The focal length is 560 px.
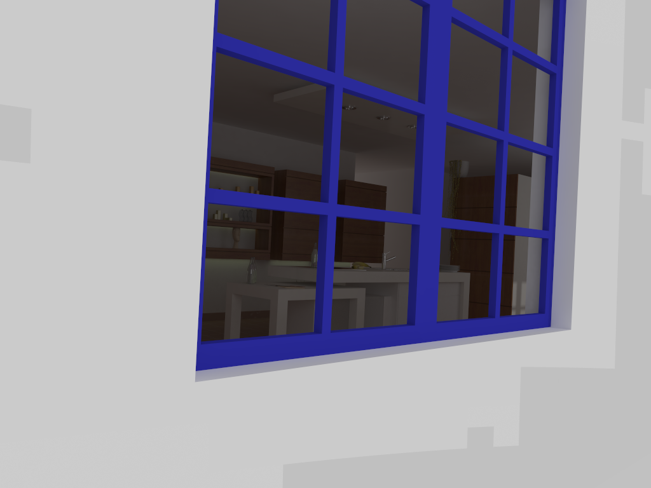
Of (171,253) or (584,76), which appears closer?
(171,253)

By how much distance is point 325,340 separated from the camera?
146cm

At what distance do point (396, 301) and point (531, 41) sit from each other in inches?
103

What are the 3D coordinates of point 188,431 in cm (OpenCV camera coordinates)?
(-27, 37, 111)

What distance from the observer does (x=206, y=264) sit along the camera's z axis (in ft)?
23.2

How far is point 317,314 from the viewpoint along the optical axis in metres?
1.47

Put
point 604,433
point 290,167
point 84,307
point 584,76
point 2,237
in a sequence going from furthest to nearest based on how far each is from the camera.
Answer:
point 290,167
point 604,433
point 584,76
point 84,307
point 2,237

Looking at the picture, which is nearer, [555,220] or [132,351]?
[132,351]

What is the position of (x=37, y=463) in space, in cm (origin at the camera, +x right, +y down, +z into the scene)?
(-47, 36, 92)

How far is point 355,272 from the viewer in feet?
16.3

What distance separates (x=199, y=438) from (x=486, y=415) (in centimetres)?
108

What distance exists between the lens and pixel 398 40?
4.03m

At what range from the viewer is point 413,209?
1.73 meters

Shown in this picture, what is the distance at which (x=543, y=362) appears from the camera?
2.11 m

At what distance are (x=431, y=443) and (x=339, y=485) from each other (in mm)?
378

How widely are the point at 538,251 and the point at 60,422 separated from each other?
6.52 ft

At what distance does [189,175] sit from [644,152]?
2.51 metres

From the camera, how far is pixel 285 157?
7858 millimetres

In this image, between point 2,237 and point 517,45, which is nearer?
point 2,237

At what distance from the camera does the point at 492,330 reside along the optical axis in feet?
6.63

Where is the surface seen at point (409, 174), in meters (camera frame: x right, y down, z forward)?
(1.51, -1.26, 10.19)

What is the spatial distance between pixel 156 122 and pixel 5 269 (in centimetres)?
36

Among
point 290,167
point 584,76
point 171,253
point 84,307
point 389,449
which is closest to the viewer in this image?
point 84,307
